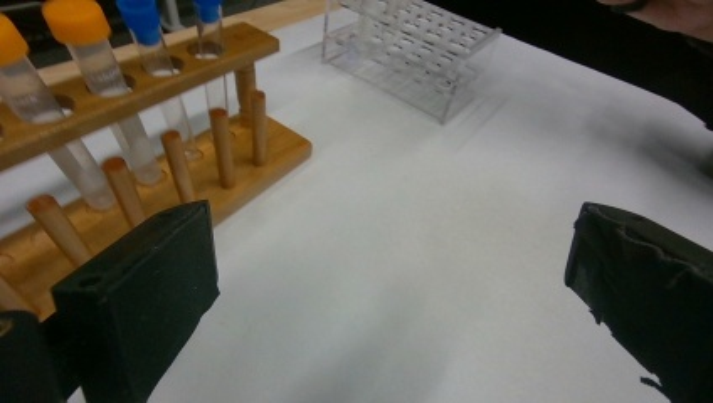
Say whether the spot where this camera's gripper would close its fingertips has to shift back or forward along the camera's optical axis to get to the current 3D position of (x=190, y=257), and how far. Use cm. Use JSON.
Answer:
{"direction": "back", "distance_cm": 3.6}

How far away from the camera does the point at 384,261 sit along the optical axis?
23.8cm

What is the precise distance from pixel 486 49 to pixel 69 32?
13.07 inches

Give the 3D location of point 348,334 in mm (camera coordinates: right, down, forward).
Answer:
(-3, 74, 201)

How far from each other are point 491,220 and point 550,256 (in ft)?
0.154

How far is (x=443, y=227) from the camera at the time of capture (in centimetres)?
26.4

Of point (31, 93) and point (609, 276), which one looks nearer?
point (609, 276)

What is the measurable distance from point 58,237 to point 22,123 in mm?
52

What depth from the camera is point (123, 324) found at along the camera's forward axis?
5.8cm

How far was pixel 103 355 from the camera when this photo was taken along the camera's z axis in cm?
5.7

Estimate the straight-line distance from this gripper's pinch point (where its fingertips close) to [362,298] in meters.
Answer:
0.117

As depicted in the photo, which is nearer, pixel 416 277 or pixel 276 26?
pixel 416 277

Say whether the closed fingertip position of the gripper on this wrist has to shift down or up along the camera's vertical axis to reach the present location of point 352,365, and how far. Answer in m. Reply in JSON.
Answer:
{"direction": "down", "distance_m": 0.080}

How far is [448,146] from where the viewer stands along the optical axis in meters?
0.331

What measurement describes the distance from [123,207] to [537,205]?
0.286 meters

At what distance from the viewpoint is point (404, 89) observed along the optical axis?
381 mm

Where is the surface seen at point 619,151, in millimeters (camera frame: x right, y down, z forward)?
(266, -50, 363)

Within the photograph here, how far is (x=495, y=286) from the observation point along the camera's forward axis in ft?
0.775

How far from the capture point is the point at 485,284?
0.236 m

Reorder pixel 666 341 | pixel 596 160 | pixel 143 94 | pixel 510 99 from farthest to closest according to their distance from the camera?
pixel 510 99, pixel 596 160, pixel 143 94, pixel 666 341

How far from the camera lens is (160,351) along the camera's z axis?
6.8 centimetres

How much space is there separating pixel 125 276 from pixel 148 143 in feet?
0.601

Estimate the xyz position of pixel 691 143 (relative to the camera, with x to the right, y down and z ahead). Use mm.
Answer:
(364, -63, 391)

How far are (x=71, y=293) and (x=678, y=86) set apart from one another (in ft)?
2.067

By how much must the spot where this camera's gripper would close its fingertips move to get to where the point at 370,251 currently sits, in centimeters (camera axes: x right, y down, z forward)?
(0.0, 2.6, 12.9)

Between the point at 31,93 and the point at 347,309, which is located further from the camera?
the point at 347,309

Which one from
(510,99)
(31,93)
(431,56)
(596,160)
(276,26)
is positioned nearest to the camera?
(31,93)
